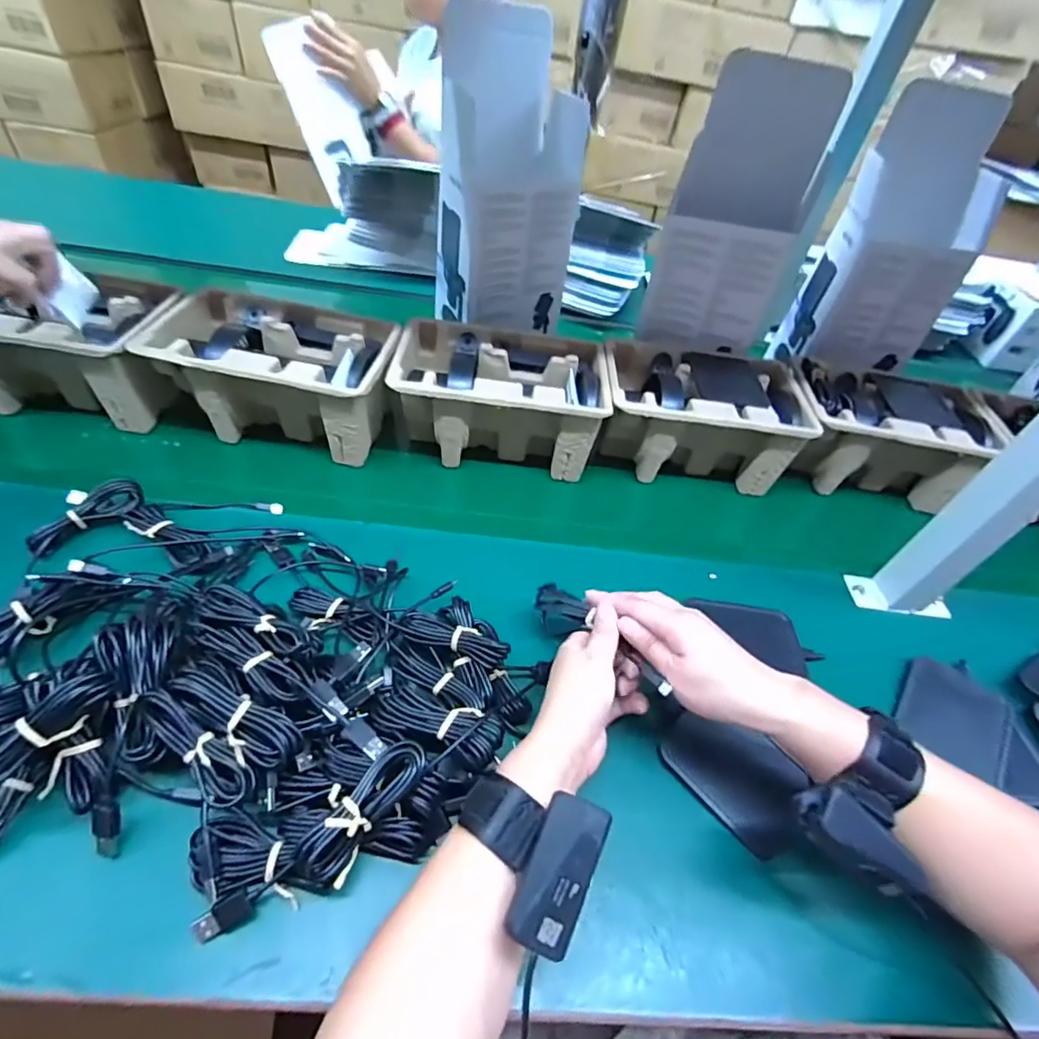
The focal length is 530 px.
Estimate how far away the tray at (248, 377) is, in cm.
57.4
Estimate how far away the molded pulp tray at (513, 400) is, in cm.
59.7
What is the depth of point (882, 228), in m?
0.610
